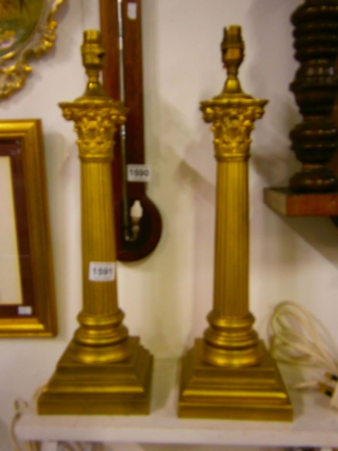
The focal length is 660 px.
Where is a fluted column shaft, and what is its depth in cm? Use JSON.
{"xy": [231, 233], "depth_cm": 88.0}
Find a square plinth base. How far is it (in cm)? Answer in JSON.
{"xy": [99, 386], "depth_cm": 88.1}
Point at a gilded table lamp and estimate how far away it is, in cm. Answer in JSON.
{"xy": [230, 319], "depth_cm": 89.6}
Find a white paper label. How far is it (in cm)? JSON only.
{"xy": [102, 271], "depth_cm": 89.4}
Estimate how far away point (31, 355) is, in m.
1.069
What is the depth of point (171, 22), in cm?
97.7
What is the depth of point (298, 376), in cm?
100.4
